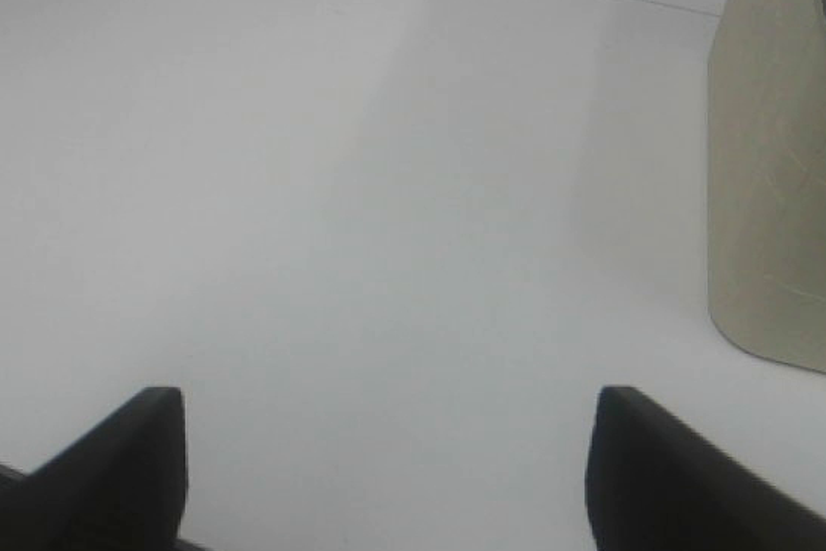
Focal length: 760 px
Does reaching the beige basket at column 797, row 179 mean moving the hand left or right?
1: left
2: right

2: right

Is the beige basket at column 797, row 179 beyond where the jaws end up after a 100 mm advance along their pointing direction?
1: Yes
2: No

1: Yes

